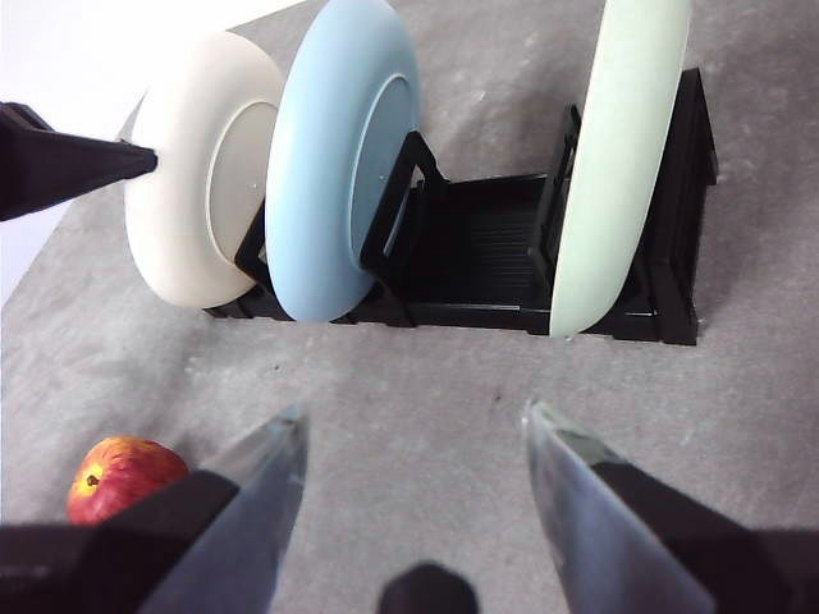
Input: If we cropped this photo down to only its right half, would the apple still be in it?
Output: No.
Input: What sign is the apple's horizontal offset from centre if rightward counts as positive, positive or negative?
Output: Negative.
